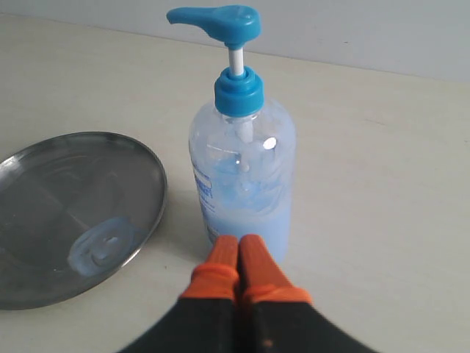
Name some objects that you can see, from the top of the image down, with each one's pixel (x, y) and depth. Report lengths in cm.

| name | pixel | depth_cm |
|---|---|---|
| clear pump bottle | [242, 144] | 25.9 |
| dark gray plate | [75, 209] | 46.0 |

